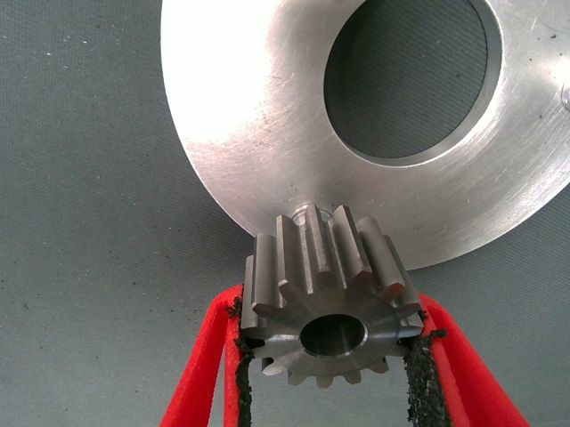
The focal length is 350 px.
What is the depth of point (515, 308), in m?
0.159
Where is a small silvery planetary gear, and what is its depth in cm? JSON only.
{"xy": [331, 302], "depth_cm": 7.3}
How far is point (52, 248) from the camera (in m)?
0.124
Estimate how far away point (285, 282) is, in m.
0.070
